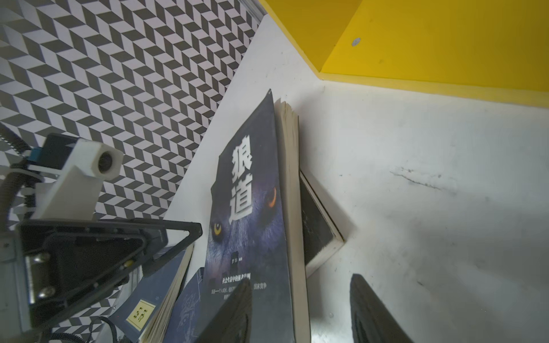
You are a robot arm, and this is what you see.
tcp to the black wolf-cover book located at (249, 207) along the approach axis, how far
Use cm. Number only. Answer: 10.9
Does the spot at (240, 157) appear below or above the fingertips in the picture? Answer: above
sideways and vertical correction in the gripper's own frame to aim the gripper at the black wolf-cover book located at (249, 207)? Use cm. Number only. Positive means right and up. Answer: -3.4, -3.4
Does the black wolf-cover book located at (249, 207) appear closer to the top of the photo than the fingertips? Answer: yes
